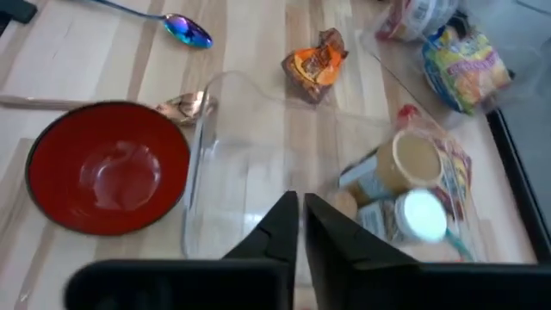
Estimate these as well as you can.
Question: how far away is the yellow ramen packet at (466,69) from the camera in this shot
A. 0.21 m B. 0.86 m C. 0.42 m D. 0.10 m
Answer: C. 0.42 m

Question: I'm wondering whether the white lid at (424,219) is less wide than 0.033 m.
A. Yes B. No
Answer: B. No

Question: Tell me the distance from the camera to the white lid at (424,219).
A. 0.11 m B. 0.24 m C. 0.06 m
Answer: B. 0.24 m

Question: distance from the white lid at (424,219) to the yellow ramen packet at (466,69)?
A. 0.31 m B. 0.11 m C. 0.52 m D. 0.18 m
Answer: A. 0.31 m

